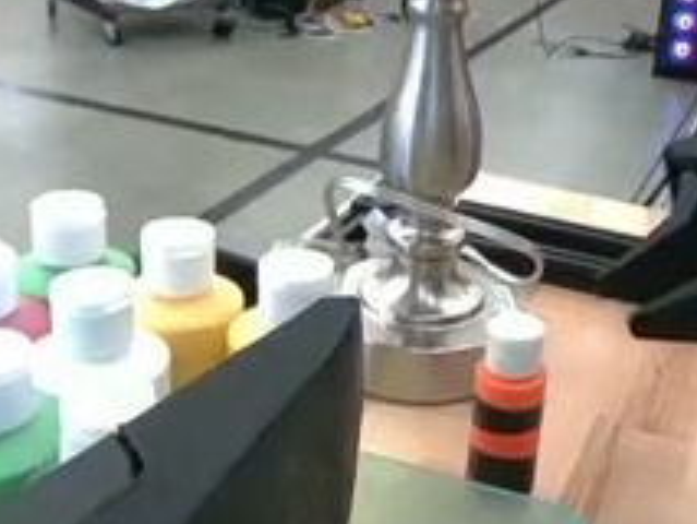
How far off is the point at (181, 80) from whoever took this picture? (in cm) 389.4cm.
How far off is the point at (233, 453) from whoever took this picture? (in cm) 7.6cm.
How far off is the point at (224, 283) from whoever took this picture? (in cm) 42.6cm.
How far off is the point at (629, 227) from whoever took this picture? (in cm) 82.7cm.
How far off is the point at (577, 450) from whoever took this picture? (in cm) 57.5cm.
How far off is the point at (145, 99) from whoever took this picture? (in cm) 369.0cm.
